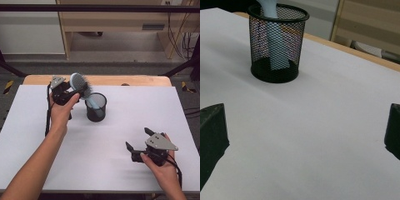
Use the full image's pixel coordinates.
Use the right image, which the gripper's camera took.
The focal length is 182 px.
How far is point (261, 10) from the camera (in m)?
0.276
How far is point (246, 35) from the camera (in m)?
0.436
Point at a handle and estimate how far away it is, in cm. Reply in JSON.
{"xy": [273, 46], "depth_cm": 25.3}
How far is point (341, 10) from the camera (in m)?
1.365
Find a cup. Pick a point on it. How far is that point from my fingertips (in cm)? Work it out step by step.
Where the fingertips would meet: pixel (304, 110), depth ≈ 11.2 cm
Cup: pixel (292, 41), depth ≈ 25.6 cm
Ahead = object depth − fingertip depth = 25.6 − 11.2 = 14.4 cm
Right of the fingertips ≈ -0.4 cm
Down from the fingertips ≈ -8.9 cm
Distance = √(ahead² + right² + down²) = √(14.4² + (-0.4)² + (-8.9)²) = 16.9 cm
